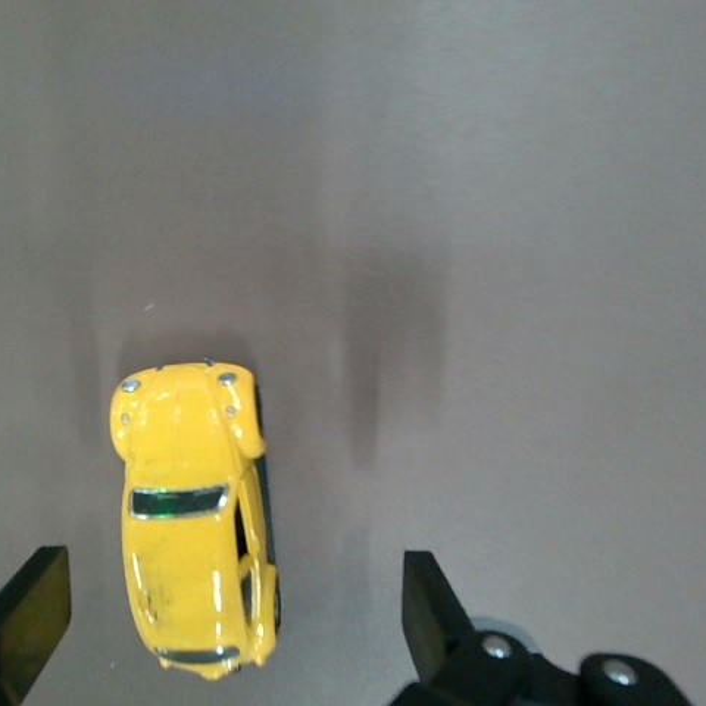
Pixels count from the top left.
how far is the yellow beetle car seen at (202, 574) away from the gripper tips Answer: 1.2 cm away.
